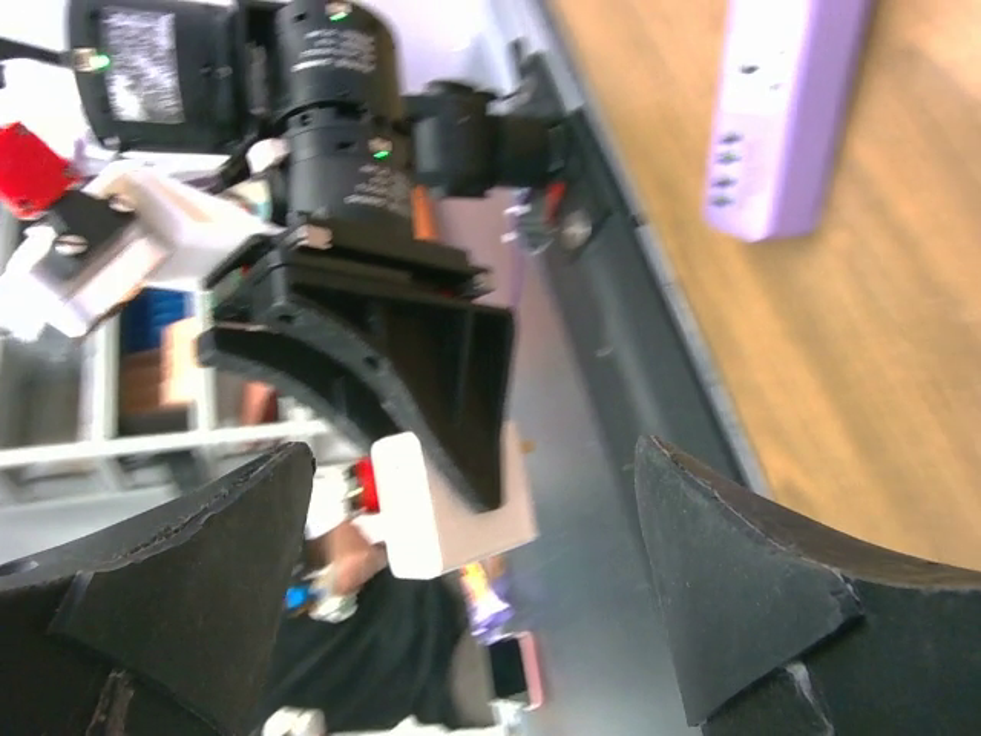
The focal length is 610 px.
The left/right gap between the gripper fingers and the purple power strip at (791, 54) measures 13.6 centimetres to the right.
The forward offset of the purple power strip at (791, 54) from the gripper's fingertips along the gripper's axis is 19.3 centimetres.
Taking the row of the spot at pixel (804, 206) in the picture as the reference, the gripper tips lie below it.
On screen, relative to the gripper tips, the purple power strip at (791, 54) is higher.
